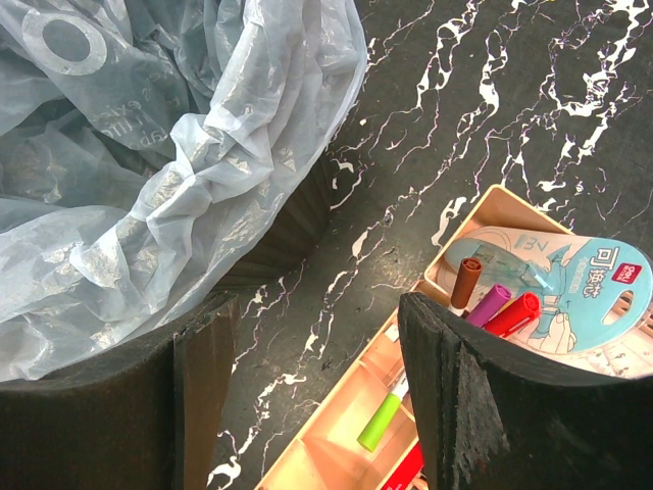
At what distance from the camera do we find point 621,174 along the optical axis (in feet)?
1.150

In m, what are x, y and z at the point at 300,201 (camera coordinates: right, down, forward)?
(-0.017, -0.029, 0.247)

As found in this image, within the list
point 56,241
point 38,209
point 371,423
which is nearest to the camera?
point 56,241

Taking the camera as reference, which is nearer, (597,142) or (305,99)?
(305,99)

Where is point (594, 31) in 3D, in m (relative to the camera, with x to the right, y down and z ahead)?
(0.250, -0.204, 0.373)

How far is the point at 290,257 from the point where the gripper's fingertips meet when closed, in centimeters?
17.7

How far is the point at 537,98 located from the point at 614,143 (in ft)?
0.257

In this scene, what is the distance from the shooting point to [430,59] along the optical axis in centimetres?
39.4

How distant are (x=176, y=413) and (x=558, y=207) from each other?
0.368 meters

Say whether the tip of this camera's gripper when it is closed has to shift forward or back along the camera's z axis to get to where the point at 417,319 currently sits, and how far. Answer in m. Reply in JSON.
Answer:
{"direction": "back", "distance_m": 0.025}

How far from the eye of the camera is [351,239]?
38.0 cm

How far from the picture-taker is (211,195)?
11.6cm

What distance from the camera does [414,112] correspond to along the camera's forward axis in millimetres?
389

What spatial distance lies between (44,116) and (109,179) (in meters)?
0.055

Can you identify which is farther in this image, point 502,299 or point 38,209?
point 502,299

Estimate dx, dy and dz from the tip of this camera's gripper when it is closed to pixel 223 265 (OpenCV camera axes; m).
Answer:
(-0.024, -0.011, -0.024)

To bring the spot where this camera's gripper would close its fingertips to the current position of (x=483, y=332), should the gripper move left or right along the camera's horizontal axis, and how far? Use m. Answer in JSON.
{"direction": "right", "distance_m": 0.048}

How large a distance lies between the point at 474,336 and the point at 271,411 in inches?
12.30

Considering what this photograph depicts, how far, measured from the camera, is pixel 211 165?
0.372 ft

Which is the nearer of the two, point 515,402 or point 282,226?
point 515,402

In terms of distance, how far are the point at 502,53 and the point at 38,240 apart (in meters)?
0.410

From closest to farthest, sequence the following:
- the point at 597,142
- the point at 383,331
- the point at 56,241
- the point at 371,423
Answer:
the point at 56,241 → the point at 371,423 → the point at 383,331 → the point at 597,142

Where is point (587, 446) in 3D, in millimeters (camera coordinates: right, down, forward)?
(35, 27, 54)

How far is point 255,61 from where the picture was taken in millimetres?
114

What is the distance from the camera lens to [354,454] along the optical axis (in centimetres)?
32.4

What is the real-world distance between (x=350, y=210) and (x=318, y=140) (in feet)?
0.776

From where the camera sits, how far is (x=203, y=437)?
0.104 m
